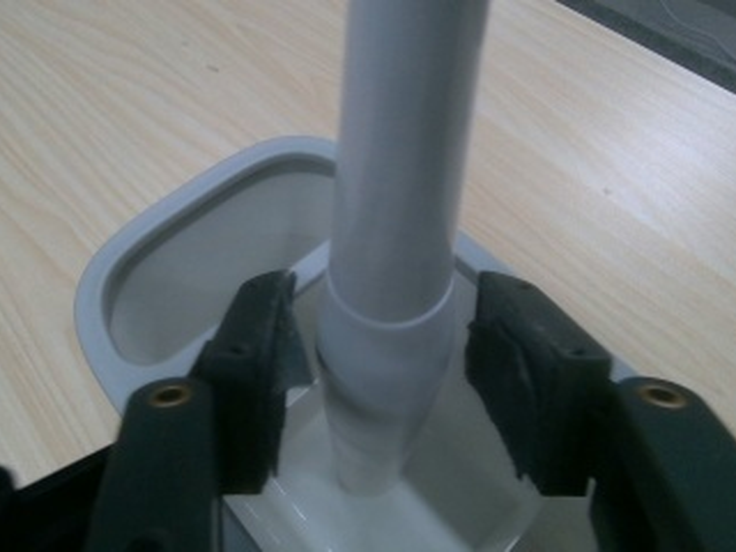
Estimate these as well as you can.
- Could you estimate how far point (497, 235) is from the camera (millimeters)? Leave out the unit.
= 248
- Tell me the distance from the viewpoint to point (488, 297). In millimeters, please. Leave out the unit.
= 92
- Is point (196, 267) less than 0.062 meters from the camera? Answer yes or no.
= No
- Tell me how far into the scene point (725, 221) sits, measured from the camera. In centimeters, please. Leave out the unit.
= 25.7
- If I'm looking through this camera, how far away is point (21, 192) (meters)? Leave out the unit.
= 0.248
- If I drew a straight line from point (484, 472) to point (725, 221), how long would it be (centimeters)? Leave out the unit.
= 18.0
